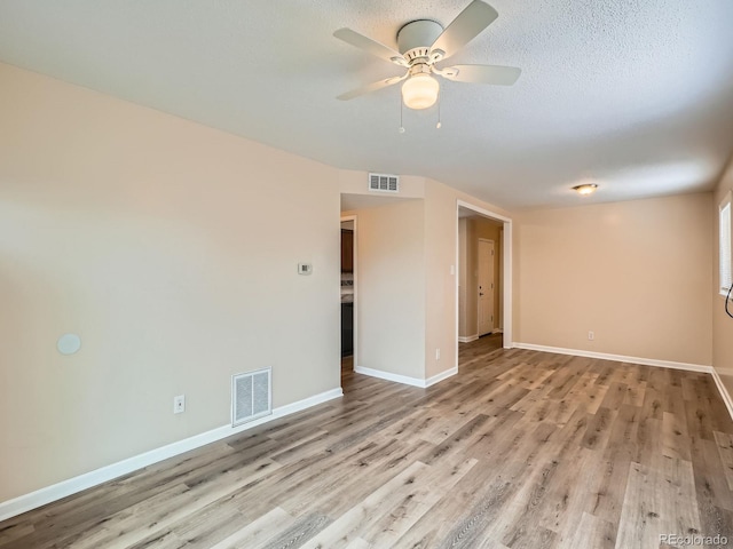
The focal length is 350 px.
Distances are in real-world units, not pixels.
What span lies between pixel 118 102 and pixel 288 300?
1.91 meters

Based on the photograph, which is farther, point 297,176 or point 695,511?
point 297,176

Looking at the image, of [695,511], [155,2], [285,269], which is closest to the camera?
[155,2]

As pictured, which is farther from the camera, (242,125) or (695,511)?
(242,125)

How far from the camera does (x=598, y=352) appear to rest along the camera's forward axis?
5535 mm

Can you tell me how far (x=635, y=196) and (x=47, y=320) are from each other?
6.45 meters

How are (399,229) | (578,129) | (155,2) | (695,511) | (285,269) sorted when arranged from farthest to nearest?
(399,229)
(285,269)
(578,129)
(695,511)
(155,2)

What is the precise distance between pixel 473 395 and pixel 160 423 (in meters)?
2.95

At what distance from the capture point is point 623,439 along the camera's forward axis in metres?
2.80

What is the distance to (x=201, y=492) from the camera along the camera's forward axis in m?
2.13

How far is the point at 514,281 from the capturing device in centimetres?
638

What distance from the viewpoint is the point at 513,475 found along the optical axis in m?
2.31

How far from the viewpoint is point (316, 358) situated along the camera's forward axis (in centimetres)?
360

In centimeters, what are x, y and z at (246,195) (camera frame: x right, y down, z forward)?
(-101, -67, 299)

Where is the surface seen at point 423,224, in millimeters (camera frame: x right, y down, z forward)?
(657, -577, 4109)

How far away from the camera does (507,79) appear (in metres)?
1.63

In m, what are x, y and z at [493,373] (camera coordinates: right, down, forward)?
(1.67, 1.31, 4.70)

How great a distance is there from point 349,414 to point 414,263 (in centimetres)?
183

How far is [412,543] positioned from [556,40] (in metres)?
2.49

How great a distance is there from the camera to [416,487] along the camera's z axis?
216cm

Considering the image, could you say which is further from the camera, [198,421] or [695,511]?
[198,421]

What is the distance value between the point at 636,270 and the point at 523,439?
386 cm

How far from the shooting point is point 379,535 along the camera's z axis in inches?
69.3
